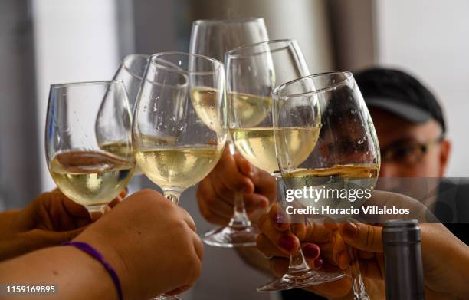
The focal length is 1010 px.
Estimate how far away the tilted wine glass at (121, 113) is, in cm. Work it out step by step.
Endpoints: (130, 54), (115, 154)
True span ~ 11.2 cm
Span in the image = sqrt((130 - 115)**2 + (154 - 54)**2) = 101 px
Distance from the camera = focal length * true span / span in the image = 1010 * 11.2 / 101 = 112.0 cm
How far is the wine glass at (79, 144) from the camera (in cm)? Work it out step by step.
Endpoints: (84, 82), (94, 218)
True span ~ 12.5 cm
Span in the image = sqrt((94 - 84)**2 + (218 - 82)**2) = 136 px
Distance from the camera = focal length * true span / span in the image = 1010 * 12.5 / 136 = 92.8 cm
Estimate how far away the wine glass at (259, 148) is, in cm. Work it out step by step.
Endpoints: (259, 42), (301, 285)
True span ~ 24.3 cm
Span in the image = sqrt((301 - 259)**2 + (285 - 42)**2) = 247 px
Distance from the camera = focal length * true span / span in the image = 1010 * 24.3 / 247 = 99.4 cm
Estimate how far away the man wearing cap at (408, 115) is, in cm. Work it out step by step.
Endpoints: (391, 68), (421, 177)
True span ~ 20.4 cm
Span in the image = sqrt((421 - 391)**2 + (177 - 68)**2) = 113 px
Distance from the camera = focal length * true span / span in the image = 1010 * 20.4 / 113 = 182.3 cm
